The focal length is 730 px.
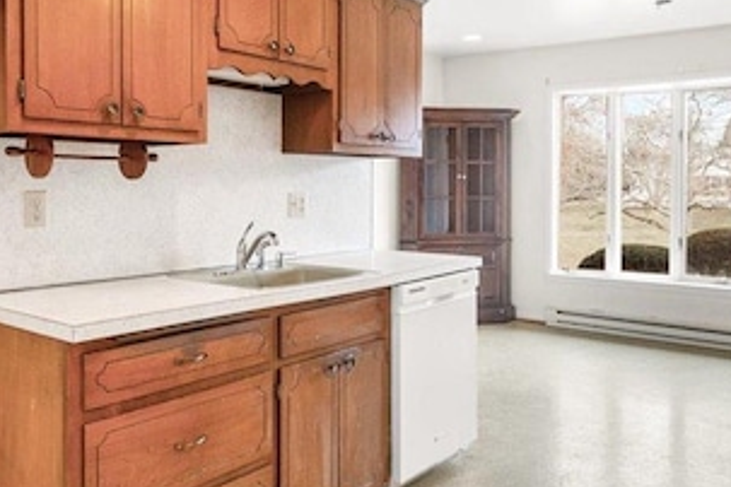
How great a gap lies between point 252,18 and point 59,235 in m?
1.05

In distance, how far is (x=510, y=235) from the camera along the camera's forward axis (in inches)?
275

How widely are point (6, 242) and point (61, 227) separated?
0.19 meters

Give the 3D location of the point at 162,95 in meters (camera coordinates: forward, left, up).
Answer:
(2.42, 0.67, 0.49)

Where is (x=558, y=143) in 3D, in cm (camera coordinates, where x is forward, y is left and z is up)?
(680, -181, 94)

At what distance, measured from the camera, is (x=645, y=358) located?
5510mm

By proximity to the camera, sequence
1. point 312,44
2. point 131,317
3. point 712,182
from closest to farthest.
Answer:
point 131,317 → point 312,44 → point 712,182

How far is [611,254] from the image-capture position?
6541 millimetres

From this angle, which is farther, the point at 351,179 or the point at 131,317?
the point at 351,179

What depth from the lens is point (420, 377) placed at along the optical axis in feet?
10.1

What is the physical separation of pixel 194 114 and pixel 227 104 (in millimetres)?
576

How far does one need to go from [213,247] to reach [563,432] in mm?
2130

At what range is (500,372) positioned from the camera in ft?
16.8

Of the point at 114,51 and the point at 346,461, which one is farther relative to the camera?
the point at 346,461

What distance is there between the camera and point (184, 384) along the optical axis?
6.99ft

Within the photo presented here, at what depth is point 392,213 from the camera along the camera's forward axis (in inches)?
268

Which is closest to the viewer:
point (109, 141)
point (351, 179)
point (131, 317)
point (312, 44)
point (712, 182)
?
point (131, 317)

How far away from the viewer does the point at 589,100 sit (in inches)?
262

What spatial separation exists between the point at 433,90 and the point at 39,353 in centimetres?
593

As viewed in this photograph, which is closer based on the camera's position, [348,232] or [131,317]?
[131,317]

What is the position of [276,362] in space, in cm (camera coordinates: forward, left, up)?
(243, 30, -40)

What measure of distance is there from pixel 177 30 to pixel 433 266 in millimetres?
1449

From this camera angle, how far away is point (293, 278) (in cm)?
305
